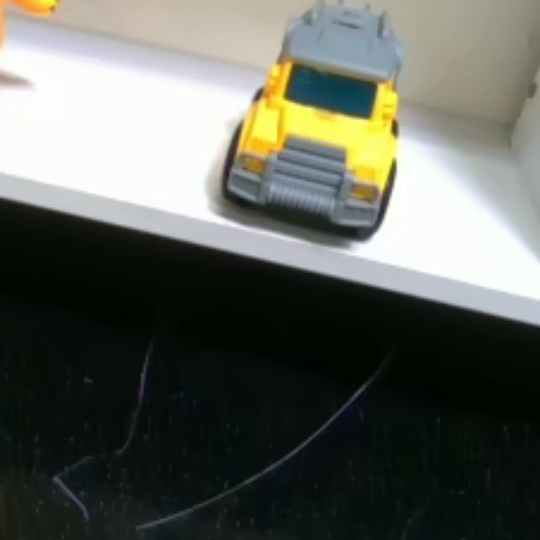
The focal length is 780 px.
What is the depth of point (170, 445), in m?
0.328
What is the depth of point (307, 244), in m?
0.294
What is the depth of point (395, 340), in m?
0.419
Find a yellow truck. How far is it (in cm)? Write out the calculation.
Position in the image: (314, 142)
Edges: (259, 93), (397, 132)
Apparent span = sqrt((397 - 259)^2 + (132 - 93)^2) = 143 px
Real span: about 5.2 cm
Depth = focal length * real span / apparent span = 780 * 5.2 / 143 = 28.4 cm
